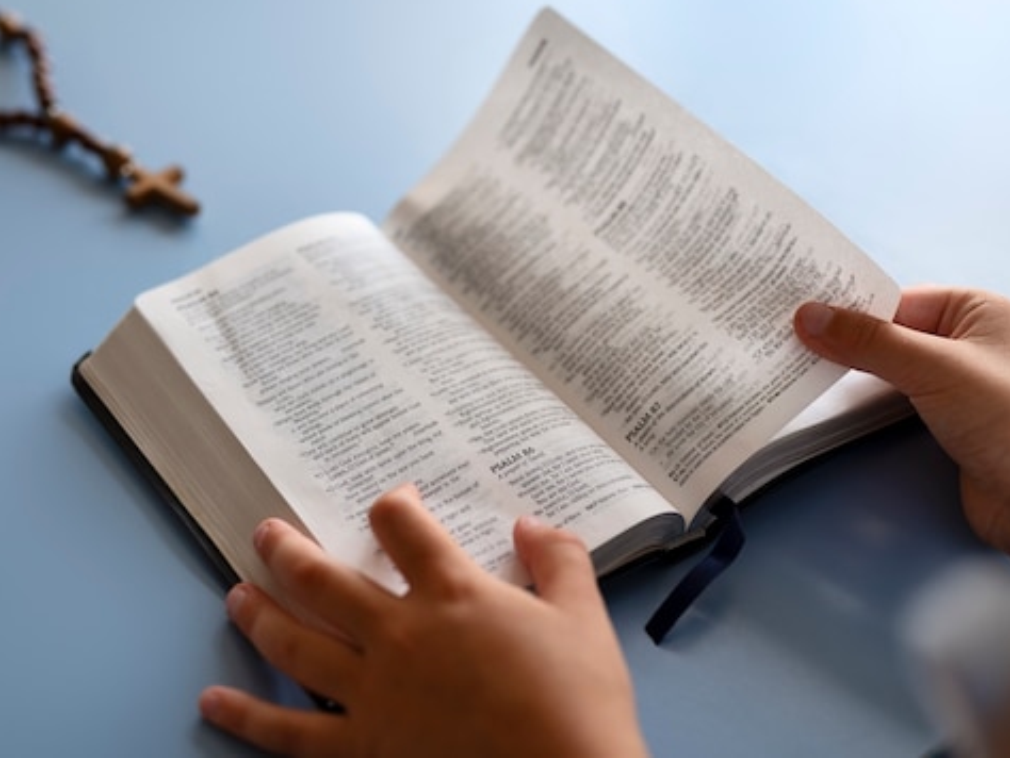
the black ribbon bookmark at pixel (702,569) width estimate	0.7 centimeters
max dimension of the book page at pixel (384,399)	17.4 centimeters
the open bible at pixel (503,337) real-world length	24.6 centimeters
